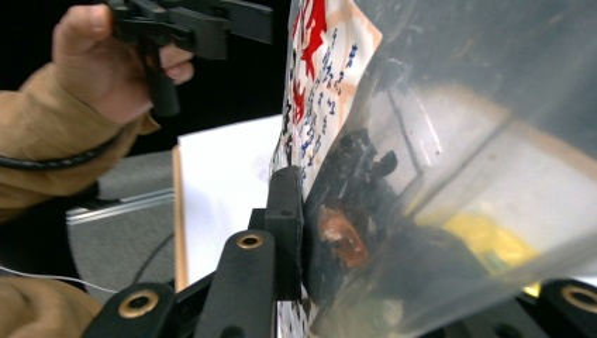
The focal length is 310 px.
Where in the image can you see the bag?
[451, 141]

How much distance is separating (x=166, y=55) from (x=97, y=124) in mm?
117

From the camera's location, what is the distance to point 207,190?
0.416 metres

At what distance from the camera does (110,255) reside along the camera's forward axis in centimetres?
117.1

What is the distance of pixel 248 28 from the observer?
9.16 inches

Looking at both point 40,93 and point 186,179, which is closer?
point 40,93

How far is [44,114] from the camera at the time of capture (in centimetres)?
29.1

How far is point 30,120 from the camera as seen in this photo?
29.3cm

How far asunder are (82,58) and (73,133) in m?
0.084

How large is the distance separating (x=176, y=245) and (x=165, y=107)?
0.157 metres

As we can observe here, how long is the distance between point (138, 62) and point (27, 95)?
0.362 feet

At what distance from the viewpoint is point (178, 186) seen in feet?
1.407

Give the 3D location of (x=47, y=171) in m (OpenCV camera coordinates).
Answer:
(-0.263, 0.002, 0.319)

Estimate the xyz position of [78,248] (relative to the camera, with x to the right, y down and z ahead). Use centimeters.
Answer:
(-87.0, 31.6, 120.2)

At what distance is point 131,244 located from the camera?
3.950 feet

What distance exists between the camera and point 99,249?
46.91 inches

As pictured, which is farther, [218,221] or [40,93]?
[218,221]

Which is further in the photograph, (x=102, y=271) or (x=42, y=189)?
(x=102, y=271)
